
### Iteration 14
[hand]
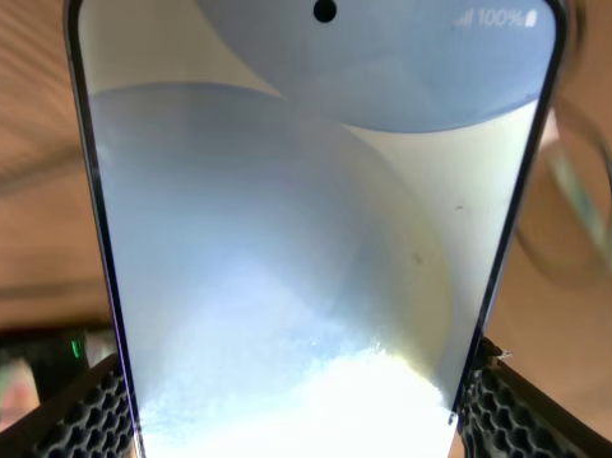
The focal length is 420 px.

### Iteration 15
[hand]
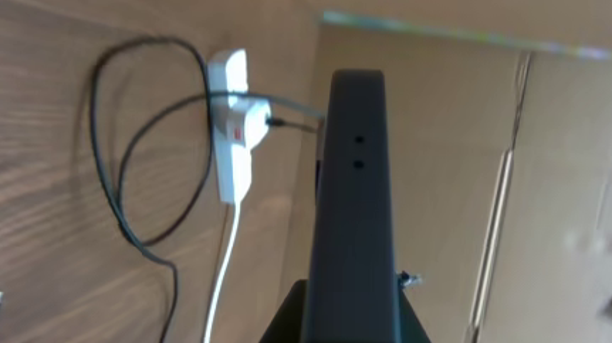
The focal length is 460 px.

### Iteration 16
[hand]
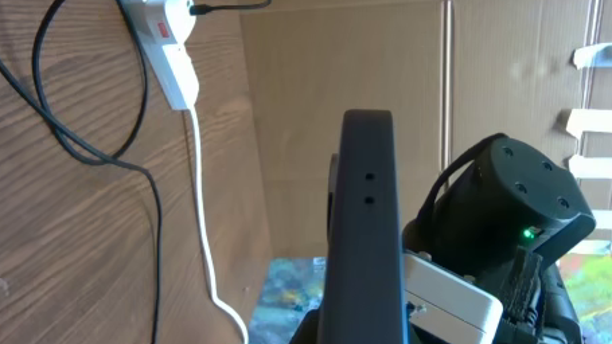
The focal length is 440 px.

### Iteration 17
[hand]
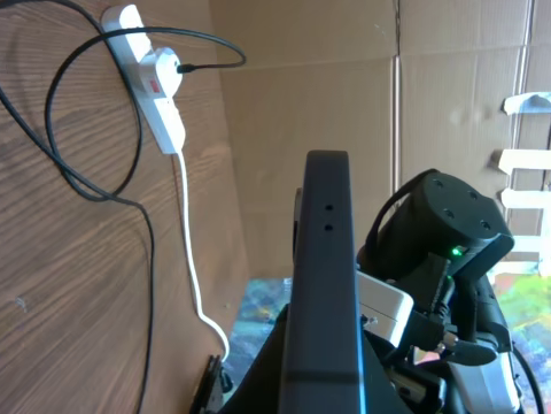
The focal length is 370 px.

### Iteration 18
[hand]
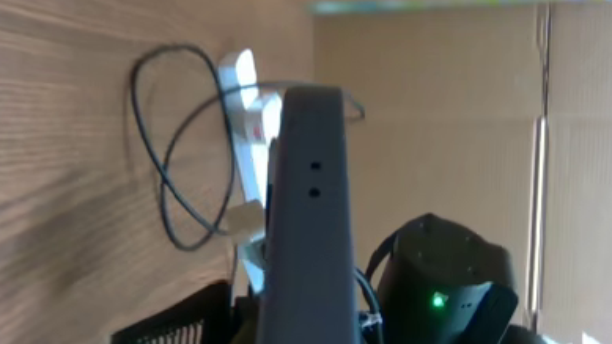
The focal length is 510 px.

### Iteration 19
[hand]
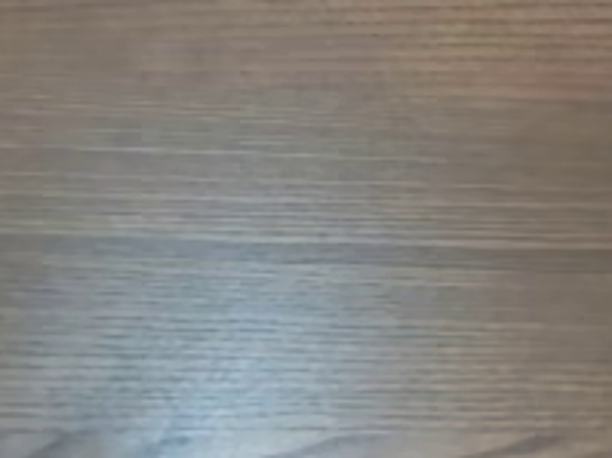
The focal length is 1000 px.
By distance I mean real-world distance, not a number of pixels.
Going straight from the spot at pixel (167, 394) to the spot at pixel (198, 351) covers 2.5 centimeters.
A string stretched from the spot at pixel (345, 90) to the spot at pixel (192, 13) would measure 8.8 centimeters.
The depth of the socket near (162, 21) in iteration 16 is 47.8 centimeters.
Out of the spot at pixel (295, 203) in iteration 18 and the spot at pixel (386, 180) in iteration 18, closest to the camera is the spot at pixel (295, 203) in iteration 18.
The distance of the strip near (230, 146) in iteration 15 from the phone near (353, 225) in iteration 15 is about 50.5 centimeters.
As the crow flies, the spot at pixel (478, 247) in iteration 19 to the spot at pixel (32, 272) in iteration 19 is 22.3 centimeters.
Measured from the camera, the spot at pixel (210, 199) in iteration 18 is 55.8 centimeters away.
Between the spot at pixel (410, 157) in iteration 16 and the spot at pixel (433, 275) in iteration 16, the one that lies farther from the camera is the spot at pixel (410, 157) in iteration 16.
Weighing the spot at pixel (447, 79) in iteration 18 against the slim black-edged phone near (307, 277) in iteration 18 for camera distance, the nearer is the slim black-edged phone near (307, 277) in iteration 18.
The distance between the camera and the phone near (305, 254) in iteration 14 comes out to 7.8 centimeters.
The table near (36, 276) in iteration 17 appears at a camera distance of 32.6 centimeters.
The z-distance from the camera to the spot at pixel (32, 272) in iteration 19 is 45.1 centimeters.
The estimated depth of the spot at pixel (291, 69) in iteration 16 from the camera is 97.1 centimeters.
